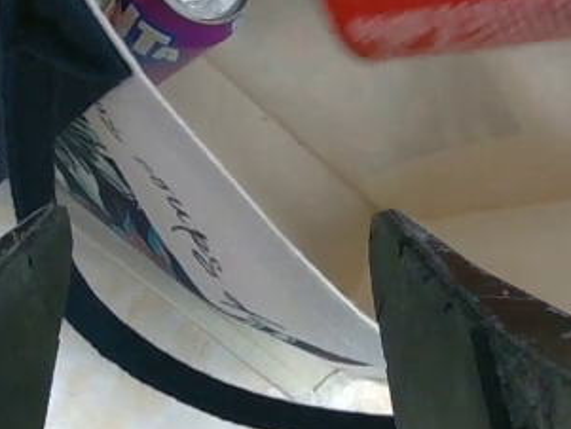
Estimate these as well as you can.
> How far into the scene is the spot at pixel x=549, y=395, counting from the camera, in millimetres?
73
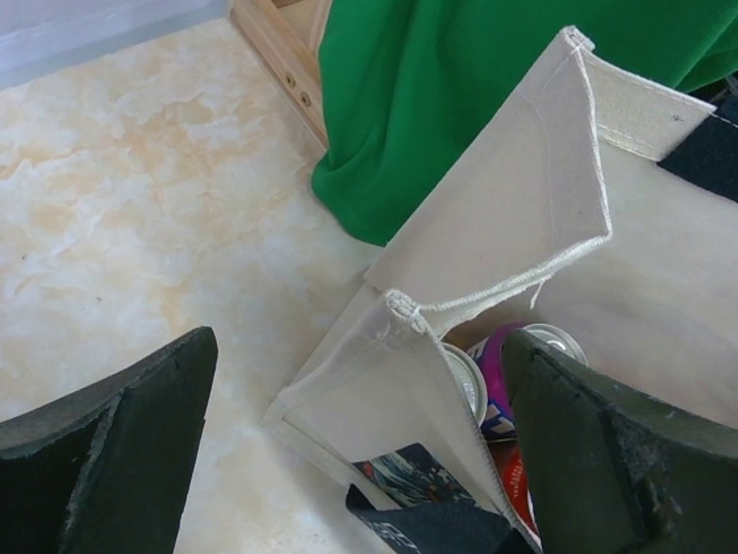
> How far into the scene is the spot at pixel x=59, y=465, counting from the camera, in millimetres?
72
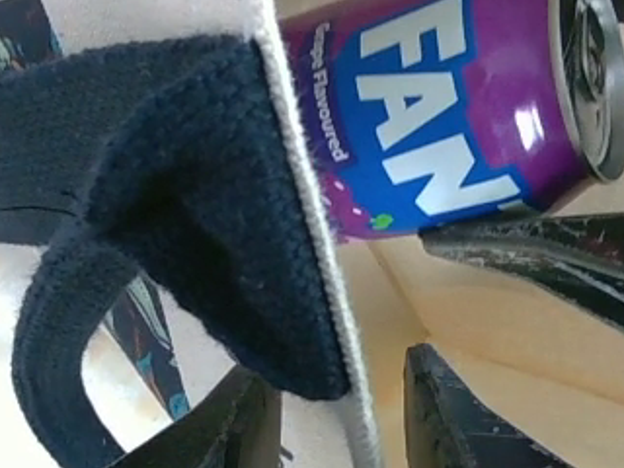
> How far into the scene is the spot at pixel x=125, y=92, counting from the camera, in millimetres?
109
